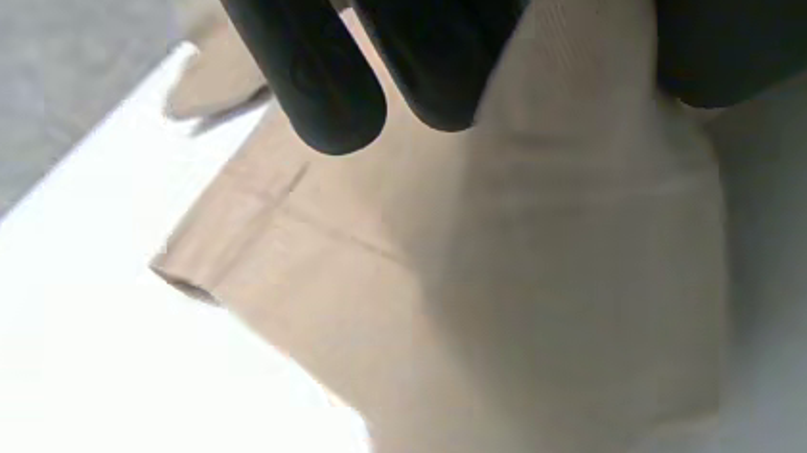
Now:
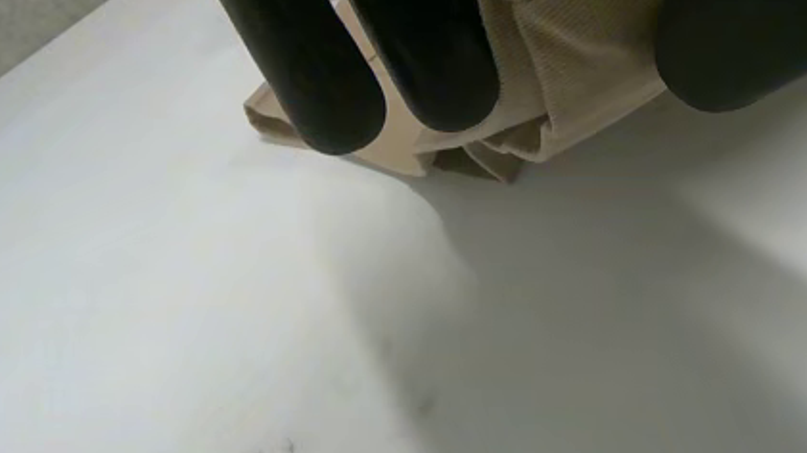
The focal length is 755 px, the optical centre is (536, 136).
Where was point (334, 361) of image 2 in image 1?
out of view
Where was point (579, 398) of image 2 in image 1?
out of view
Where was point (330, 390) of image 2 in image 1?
out of view
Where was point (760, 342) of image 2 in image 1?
out of view
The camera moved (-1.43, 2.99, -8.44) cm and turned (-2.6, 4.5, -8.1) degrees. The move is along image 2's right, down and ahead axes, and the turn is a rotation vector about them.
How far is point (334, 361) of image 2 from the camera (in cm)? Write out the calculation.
Match in image 1: out of view, so can't triangulate
Depth ≈ 20.3 cm
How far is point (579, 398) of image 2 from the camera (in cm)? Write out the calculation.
Match in image 1: out of view, so can't triangulate
Depth ≈ 16.1 cm
